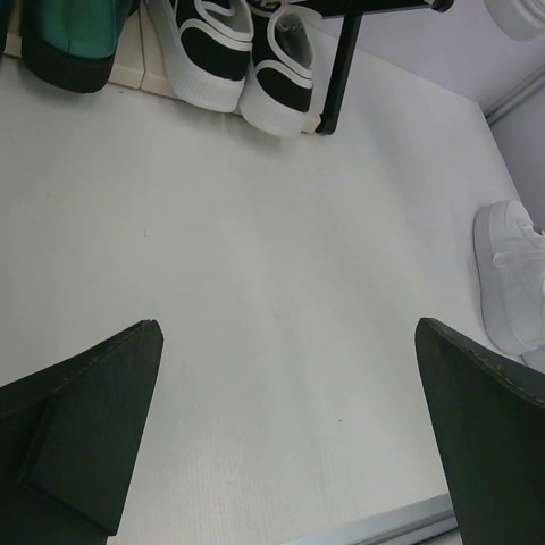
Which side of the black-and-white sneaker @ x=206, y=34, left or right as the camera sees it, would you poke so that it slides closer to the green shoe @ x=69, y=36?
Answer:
Right
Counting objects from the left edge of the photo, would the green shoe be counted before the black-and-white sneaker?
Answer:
Yes
